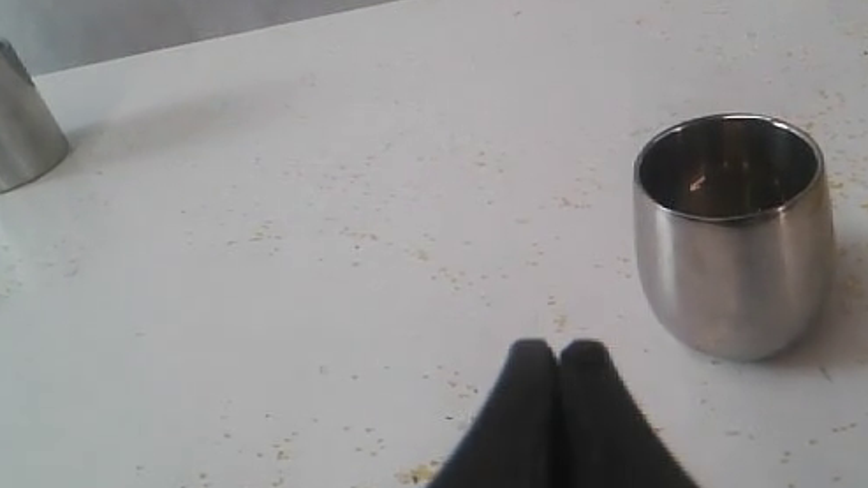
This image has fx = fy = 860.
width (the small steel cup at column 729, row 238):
6.8 cm
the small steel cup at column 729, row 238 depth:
28.3 cm
